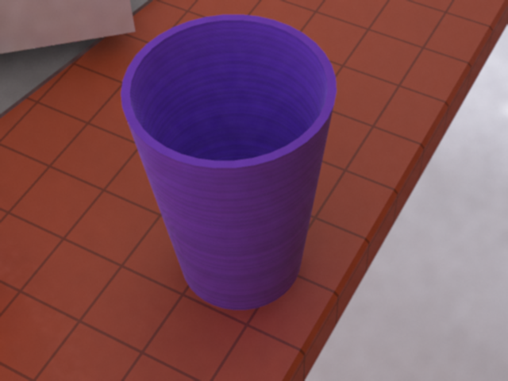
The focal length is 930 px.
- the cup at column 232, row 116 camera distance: 36.4 centimeters.
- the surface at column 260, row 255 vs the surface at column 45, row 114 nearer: The surface at column 260, row 255.
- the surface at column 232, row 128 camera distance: 36.8 centimeters.
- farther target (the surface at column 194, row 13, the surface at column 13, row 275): The surface at column 194, row 13.
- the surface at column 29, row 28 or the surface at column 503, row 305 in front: The surface at column 29, row 28.
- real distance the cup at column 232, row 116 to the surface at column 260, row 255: 5.9 centimeters.
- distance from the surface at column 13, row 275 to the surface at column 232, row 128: 11.2 centimeters.
